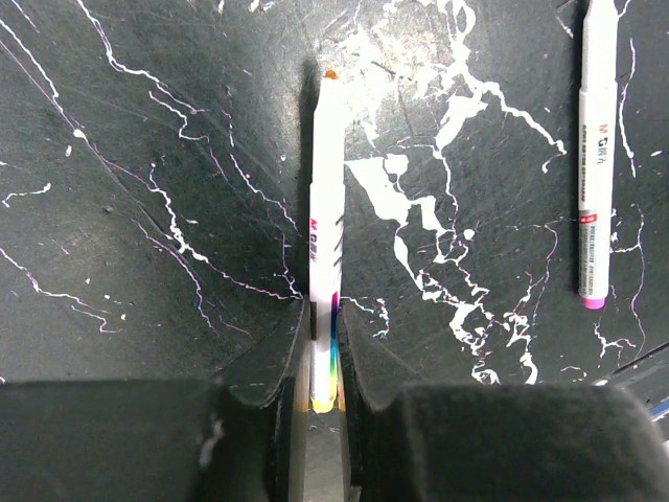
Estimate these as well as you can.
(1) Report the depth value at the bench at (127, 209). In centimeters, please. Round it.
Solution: I'd estimate 12 centimeters.
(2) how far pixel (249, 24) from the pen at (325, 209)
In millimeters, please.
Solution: roughly 52 millimeters
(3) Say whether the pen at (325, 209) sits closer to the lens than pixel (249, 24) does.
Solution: No
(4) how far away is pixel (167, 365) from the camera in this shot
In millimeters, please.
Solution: It's roughly 147 millimeters from the lens.
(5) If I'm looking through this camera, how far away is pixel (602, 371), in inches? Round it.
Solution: I'd estimate 9 inches.
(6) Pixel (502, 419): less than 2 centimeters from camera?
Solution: No
